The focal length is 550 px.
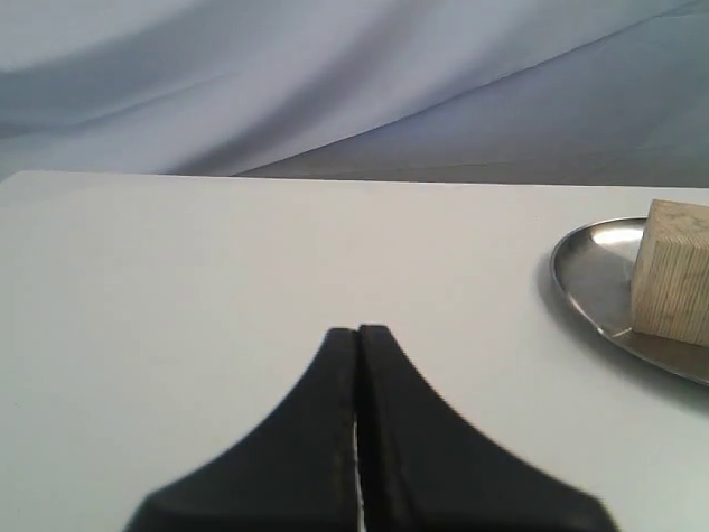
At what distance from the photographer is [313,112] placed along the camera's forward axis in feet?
3.51

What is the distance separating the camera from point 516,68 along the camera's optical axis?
38.72 inches

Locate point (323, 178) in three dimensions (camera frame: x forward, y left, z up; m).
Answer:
(1.149, 0.066, 0.184)

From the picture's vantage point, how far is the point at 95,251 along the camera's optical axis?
1.800 feet

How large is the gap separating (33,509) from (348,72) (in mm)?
878

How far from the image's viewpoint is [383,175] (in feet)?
3.69

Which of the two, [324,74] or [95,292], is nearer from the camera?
[95,292]

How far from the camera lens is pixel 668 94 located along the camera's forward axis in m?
0.98

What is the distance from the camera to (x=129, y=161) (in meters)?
1.16

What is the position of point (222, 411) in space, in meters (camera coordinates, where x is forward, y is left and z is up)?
(0.367, 0.086, -0.095)

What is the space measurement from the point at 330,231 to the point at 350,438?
504 mm

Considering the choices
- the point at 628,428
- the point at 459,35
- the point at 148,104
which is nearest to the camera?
the point at 628,428

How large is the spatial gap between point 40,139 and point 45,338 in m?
0.89

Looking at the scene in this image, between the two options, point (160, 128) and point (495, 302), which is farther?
point (160, 128)

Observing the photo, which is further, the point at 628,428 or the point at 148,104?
the point at 148,104

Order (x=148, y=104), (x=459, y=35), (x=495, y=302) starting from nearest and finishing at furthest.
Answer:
(x=495, y=302) < (x=459, y=35) < (x=148, y=104)

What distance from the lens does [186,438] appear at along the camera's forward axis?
13.76 inches

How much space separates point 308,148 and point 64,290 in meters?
0.70

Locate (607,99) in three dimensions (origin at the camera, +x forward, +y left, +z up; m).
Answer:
(0.999, -0.459, 0.303)

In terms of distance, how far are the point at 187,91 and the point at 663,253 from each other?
0.94 meters

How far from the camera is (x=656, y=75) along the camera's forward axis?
0.97 m

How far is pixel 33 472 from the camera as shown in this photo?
33.1cm

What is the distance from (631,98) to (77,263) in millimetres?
943
